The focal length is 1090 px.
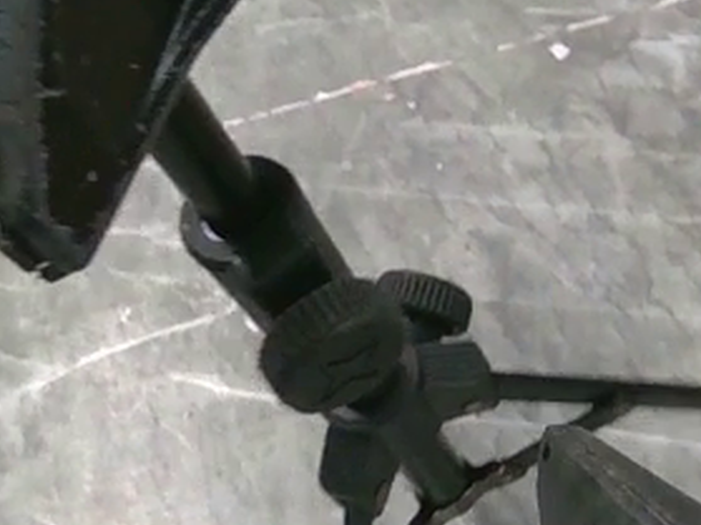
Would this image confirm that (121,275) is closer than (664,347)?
No

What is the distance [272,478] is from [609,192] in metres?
0.140

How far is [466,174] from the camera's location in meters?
0.370

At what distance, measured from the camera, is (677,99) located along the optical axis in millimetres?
368

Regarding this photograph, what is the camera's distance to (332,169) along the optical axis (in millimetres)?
383

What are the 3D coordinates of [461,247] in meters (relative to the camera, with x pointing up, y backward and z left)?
(0.004, -0.355, -0.035)

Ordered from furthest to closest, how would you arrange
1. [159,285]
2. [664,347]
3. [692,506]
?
[159,285] > [664,347] > [692,506]

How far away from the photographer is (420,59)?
0.399 meters

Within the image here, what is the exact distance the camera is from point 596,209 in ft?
1.156

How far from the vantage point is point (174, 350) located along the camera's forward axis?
358 mm

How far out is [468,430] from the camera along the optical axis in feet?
1.057

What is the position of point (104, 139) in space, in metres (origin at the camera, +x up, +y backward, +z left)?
(0.012, -0.104, 0.024)

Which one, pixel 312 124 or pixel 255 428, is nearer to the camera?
pixel 255 428

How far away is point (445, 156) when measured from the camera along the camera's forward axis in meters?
0.375

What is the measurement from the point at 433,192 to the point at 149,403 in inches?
4.61

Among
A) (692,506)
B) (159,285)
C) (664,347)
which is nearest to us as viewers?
(692,506)

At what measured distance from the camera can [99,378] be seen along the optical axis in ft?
1.177

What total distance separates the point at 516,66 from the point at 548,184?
51mm

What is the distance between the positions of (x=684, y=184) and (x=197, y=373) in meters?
0.166

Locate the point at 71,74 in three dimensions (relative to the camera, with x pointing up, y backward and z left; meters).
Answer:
(0.017, -0.098, 0.025)

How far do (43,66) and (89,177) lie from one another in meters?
0.012

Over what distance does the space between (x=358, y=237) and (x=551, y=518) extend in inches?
9.04
